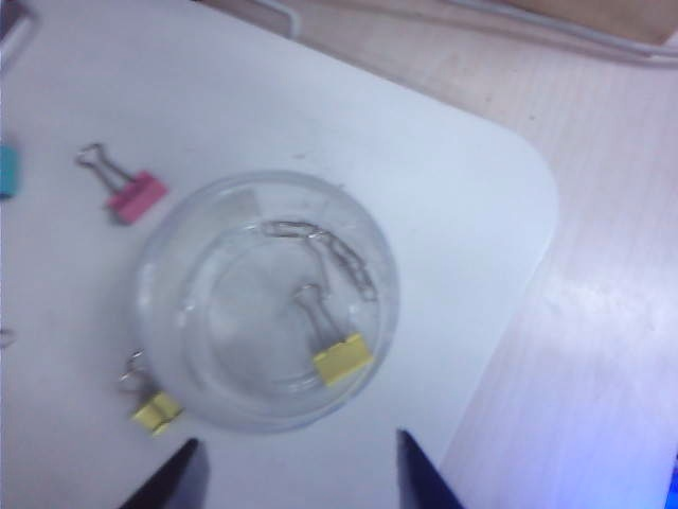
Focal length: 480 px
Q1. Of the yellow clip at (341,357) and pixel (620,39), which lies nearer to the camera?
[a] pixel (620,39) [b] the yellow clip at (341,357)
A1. b

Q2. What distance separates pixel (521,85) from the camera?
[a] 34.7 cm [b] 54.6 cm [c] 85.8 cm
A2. a

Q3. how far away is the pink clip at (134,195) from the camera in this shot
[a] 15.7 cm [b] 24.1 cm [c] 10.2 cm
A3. b

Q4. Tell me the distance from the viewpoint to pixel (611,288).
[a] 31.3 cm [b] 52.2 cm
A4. a

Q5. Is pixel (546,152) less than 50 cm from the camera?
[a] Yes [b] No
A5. a

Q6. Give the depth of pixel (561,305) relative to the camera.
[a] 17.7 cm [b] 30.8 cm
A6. b

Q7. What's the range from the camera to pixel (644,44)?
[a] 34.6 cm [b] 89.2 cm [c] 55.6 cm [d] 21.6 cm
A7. a

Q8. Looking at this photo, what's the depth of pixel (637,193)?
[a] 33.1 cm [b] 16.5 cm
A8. a

